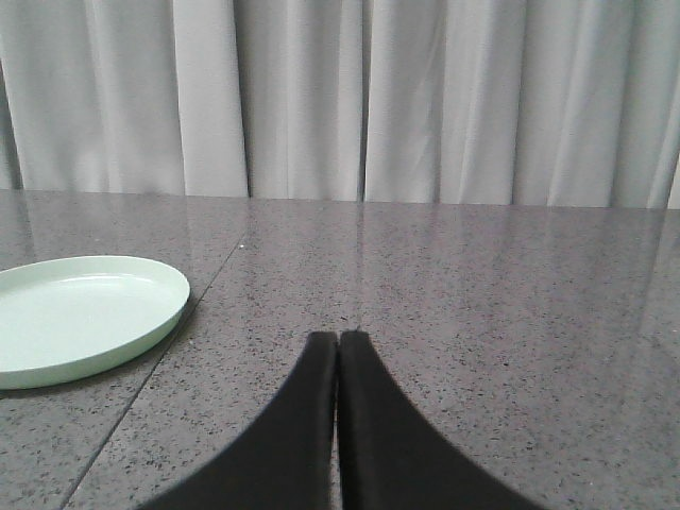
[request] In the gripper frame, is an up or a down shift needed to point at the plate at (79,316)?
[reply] Down.
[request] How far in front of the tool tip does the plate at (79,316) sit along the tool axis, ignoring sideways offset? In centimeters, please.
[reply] ~26.8 centimeters.
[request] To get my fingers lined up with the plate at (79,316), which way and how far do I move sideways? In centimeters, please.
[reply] Left: 20.3 centimeters.
